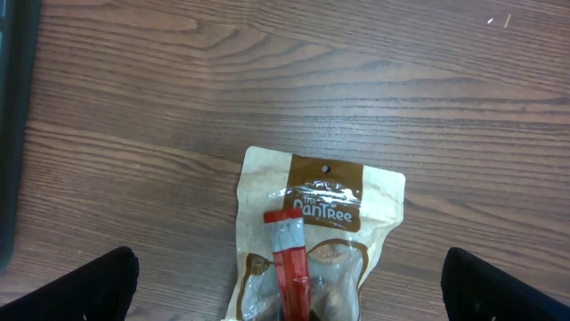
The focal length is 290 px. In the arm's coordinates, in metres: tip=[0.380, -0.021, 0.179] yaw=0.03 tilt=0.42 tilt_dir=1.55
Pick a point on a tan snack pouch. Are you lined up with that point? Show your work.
Tan snack pouch: at (347, 194)
Spot straight below the gripper: (280, 192)
Offset right in the image ≈ 0.062 m
Offset up in the image ≈ -0.002 m
Image right, in the arm's axes = (cos(yaw), sin(yaw)) = (cos(0.03), sin(0.03)) = (1.000, 0.030)
Image up, in the arm's axes = (-sin(yaw), cos(yaw)) = (-0.030, 1.000)
Move = offset right × image right + offset up × image up = 0.062 × (1.000, 0.030) + (-0.002) × (-0.030, 1.000) = (0.062, 0.000) m
Goal = tip + move = (0.380, -0.021) + (0.062, 0.000) = (0.442, -0.021) m
Length of the move = √(0.062² + 0.000²) = 0.062 m
Lined up (within 0.02 m)? 0.062 ≥ 0.02, so no
